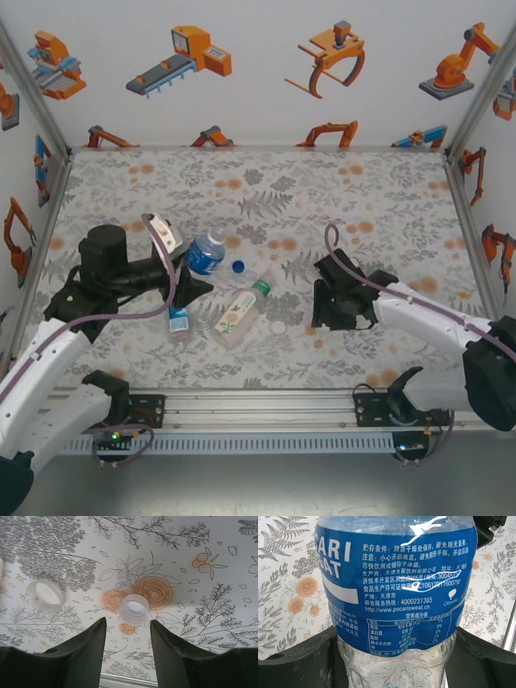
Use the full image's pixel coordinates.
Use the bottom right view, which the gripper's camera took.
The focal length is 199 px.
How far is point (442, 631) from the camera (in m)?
0.08
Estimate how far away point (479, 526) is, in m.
0.31
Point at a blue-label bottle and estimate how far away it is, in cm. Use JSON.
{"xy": [393, 573], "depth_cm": 5.9}
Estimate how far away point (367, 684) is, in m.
0.10
